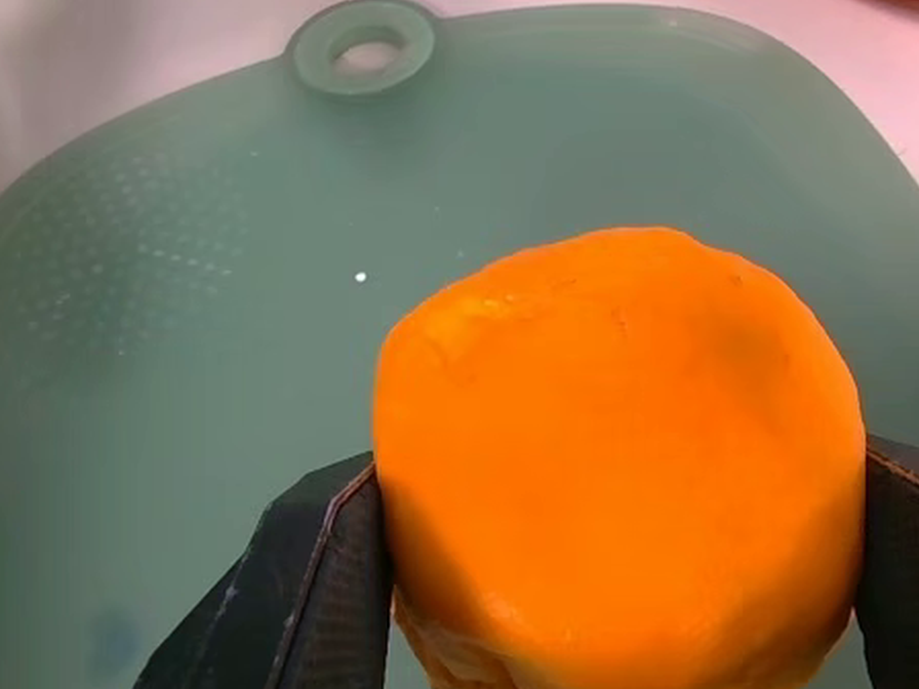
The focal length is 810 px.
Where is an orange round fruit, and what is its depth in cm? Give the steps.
Location: (620, 472)
Edges: (382, 497), (864, 497)
Span in the image = 864 − 382 = 482 px
True span ≈ 5.0 cm
Distance = focal length × true span / span in the image = 810 × 5.0 / 482 = 8.4 cm
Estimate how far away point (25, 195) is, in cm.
18.3
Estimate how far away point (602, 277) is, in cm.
9.2
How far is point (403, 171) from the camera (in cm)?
18.0
